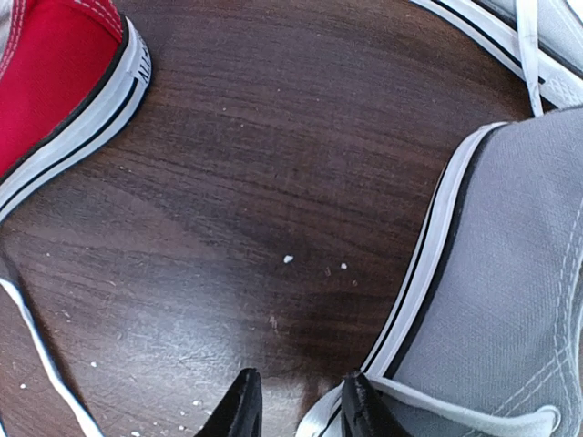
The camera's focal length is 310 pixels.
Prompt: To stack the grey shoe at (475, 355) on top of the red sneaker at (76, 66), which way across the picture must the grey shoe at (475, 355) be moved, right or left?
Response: Left.

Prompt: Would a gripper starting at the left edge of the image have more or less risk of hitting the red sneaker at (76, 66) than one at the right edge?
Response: More.

